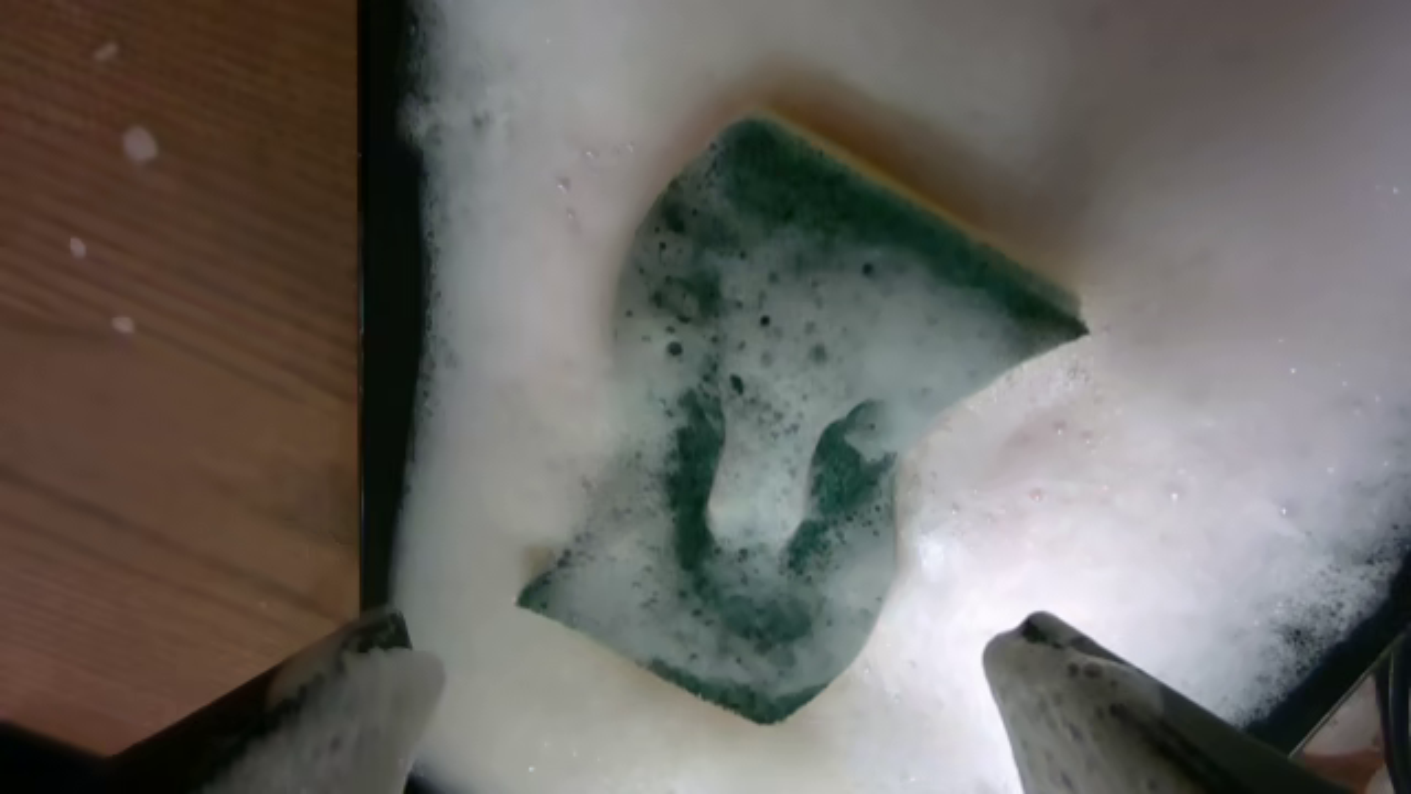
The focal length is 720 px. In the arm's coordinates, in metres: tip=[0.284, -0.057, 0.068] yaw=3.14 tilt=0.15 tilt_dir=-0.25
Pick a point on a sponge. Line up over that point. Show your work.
Sponge: at (796, 420)
Going straight down, the gripper lands at: (744, 461)
Gap right in the picture ≈ 0.010 m
Gap up in the picture ≈ 0.010 m
Picture right, in the arm's axes = (cos(yaw), sin(yaw)) = (cos(3.14), sin(3.14)) = (-1.000, 0.002)
Picture up, in the arm's axes = (-sin(yaw), cos(yaw)) = (-0.002, -1.000)
Move = gap right × picture right + gap up × picture up = 0.010 × (-1.000, 0.002) + 0.010 × (-0.002, -1.000) = (-0.010, -0.010) m
Target = tip + move = (0.284, -0.057) + (-0.010, -0.010) = (0.274, -0.067) m
Distance to move = √((-0.010)² + (-0.010)²) = 0.014 m
Lined up before the move (within 0.02 m)? 0.014 < 0.02, so yes
